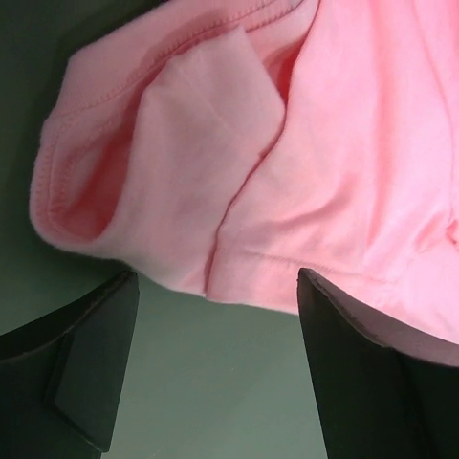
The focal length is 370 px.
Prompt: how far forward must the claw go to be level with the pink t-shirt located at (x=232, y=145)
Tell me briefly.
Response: The approach-axis offset between the TCP and the pink t-shirt located at (x=232, y=145) is 2.9 centimeters.

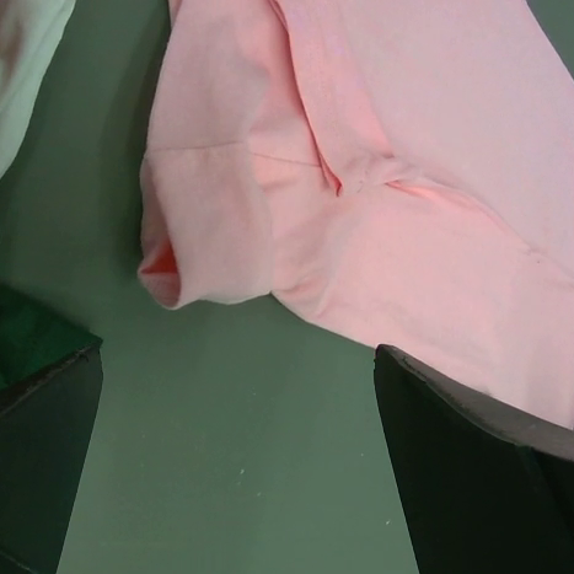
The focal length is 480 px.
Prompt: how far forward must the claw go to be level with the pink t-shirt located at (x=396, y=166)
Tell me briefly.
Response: The approach-axis offset between the TCP and the pink t-shirt located at (x=396, y=166) is 18.0 centimeters.

